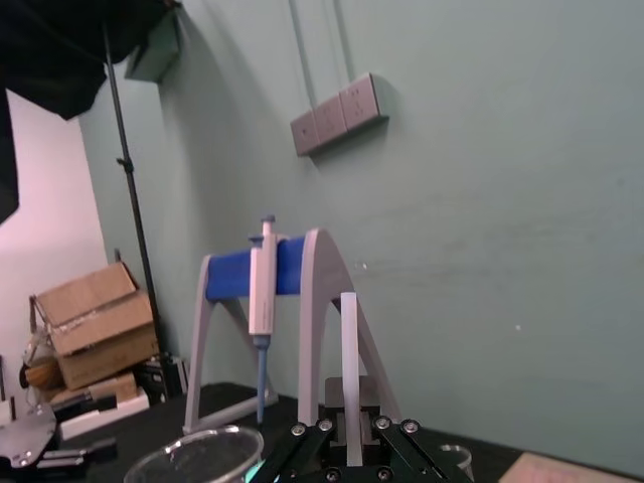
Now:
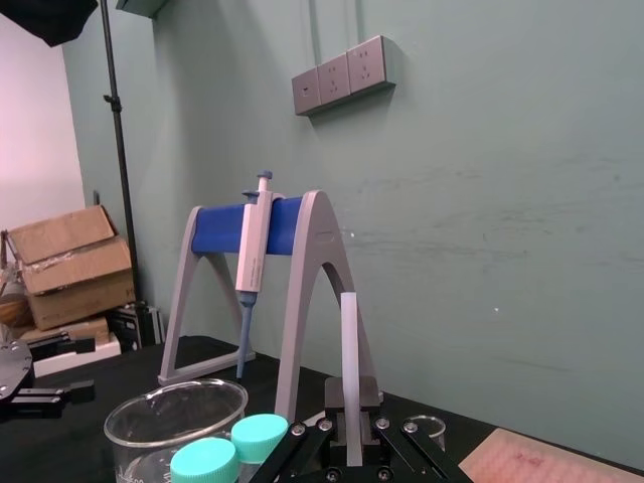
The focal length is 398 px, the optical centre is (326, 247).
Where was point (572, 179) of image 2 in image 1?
[574, 189]
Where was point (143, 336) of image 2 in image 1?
[169, 388]
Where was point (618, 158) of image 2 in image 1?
[617, 163]
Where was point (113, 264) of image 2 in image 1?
[136, 318]
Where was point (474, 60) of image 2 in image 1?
[461, 86]
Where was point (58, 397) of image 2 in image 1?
[82, 458]
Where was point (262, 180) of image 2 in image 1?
[265, 224]
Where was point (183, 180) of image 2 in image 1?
[197, 230]
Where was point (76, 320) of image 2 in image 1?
[105, 377]
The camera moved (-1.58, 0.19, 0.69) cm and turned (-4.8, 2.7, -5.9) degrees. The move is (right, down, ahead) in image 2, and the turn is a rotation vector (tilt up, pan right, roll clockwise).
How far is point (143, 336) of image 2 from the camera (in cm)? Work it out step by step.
In image 1: (169, 388)
Lens distortion: small
With the camera's turn undone = (169, 388) rotated by (4.8, -2.7, 5.9) degrees = (139, 336)
Disparity in x = 139 - 143 = -4 px, too small to triangulate
Estimated depth: about 119.7 cm
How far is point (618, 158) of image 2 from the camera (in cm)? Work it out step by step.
In image 1: (617, 163)
Lens distortion: small
With the camera's turn undone = (617, 163) rotated by (4.8, -2.7, 5.9) degrees = (603, 160)
Disparity in x = 603 - 618 = -15 px
Pixels from centre = 603 - 326 = 277 px
Depth = (focal length * move right - pixels from centre * move ahead) / disparity = (398 * (-1.58) - 277 * 0.69) / (-15) = (-628.84 - 191.13) / (-15) = -819.97 / (-15) = 54.7 cm
